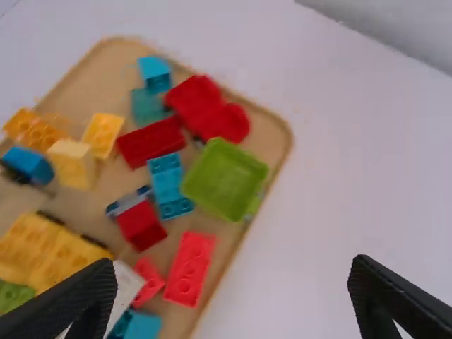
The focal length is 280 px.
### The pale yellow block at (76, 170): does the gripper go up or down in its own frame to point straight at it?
Down.

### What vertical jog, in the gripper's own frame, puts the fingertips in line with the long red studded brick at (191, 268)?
0.123 m down.

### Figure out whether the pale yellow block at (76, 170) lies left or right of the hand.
Left.

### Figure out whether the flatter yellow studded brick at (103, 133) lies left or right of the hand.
Left.

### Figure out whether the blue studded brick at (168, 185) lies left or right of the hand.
Left.

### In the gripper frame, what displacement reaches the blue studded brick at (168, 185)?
0.064 m left, 0.061 m down and 0.173 m forward.

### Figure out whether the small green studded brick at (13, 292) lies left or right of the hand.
Left.

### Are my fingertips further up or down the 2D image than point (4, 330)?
Up.

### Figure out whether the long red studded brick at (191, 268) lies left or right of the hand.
Left.

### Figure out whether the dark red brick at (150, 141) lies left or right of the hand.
Left.

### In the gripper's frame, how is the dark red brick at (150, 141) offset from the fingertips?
0.086 m left, 0.025 m down and 0.202 m forward.

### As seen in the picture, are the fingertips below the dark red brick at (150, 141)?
Yes.

